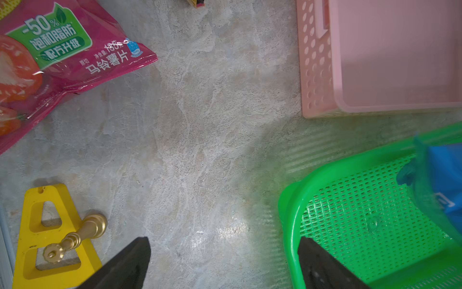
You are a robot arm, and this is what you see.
Input: Gripper-to-magenta chip bag @ 62,55 alignment offset, please.
Output: 6.4 in left and 3.7 in up to line up with the magenta chip bag @ 62,55.
Input: tcp to the magenta chip bag @ 62,55 along the approach axis, how far
Output: Something like 4.8 in.
